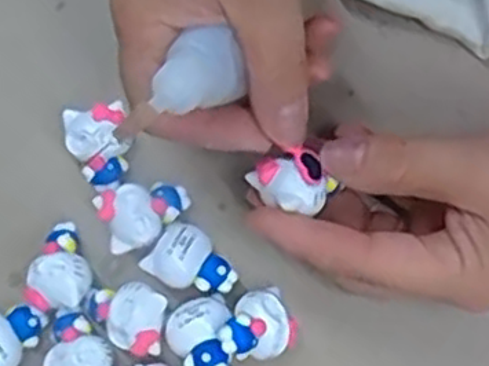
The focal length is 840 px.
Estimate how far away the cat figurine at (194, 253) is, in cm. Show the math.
Edge pixels: (158, 238), (229, 292)
Physical size ~ 3.5 cm
Apparent size = sqrt((229 - 158)**2 + (292 - 238)**2) = 89 px
Distance from the camera = focal length * physical size / apparent size = 840 * 3.5 / 89 = 33.0 cm
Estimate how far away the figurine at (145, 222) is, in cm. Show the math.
Edge pixels: (92, 203), (190, 203)
Physical size ~ 3.9 cm
Apparent size = 190 - 92 = 98 px
Distance from the camera = focal length * physical size / apparent size = 840 * 3.9 / 98 = 33.4 cm
